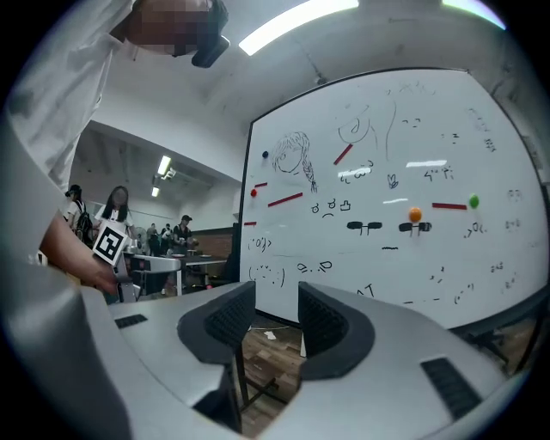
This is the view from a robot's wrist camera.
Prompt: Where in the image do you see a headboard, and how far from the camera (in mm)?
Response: I can't spot any headboard.

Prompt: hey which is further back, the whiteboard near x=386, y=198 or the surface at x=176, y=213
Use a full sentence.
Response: Comparing how far the whiteboard near x=386, y=198 and the surface at x=176, y=213 are from the camera, the farther is the surface at x=176, y=213.

